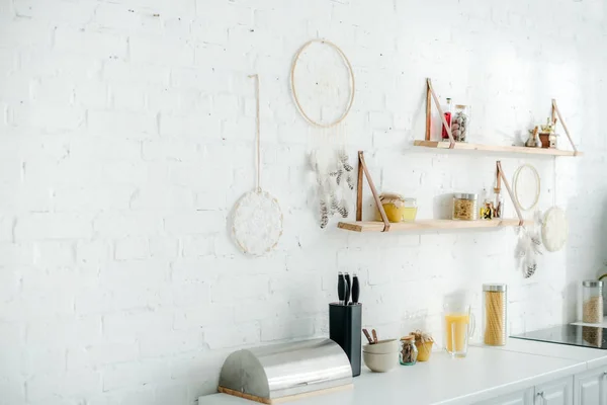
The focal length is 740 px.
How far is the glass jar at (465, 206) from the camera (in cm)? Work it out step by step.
Opposite edges: (465, 192), (465, 220)
True span: about 11.7 cm
Span in the image = 220 - 192 = 28 px
Distance = focal length * true span / span in the image = 740 * 11.7 / 28 = 309.2 cm
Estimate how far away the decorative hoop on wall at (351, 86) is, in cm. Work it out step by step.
Opposite edges: (322, 38), (322, 127)
True span: about 32.6 cm
Span in the image = 127 - 38 = 89 px
Distance = focal length * true span / span in the image = 740 * 32.6 / 89 = 271.1 cm
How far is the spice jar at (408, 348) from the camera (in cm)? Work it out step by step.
Opposite edges: (409, 334), (409, 365)
True span: about 11.5 cm
Span in the image = 365 - 334 = 31 px
Distance = focal length * true span / span in the image = 740 * 11.5 / 31 = 274.5 cm
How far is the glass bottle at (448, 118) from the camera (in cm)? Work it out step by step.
Opposite edges: (447, 97), (446, 139)
True span: about 17.6 cm
Span in the image = sqrt((447 - 446)^2 + (139 - 97)^2) = 42 px
Distance = focal length * true span / span in the image = 740 * 17.6 / 42 = 310.1 cm
